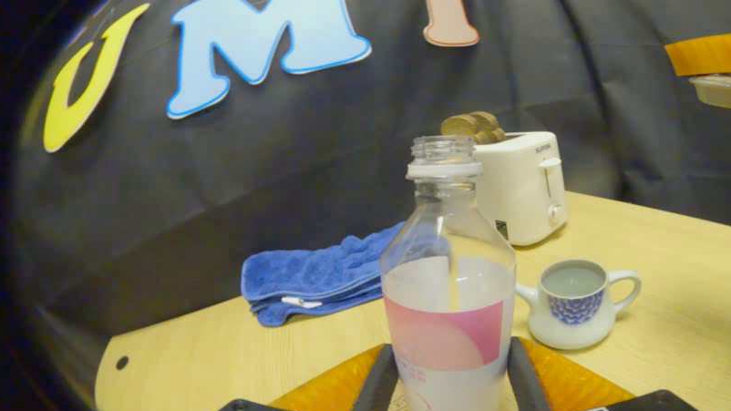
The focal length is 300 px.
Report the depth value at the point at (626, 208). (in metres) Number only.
0.385

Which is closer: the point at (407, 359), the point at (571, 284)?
point at (407, 359)

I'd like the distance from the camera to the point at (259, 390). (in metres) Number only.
0.258

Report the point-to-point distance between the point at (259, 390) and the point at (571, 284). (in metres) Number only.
0.357

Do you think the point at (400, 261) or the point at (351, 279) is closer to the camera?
point at (400, 261)

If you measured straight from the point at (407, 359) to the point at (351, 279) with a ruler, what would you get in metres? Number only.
0.296

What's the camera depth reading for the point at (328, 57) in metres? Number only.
0.441

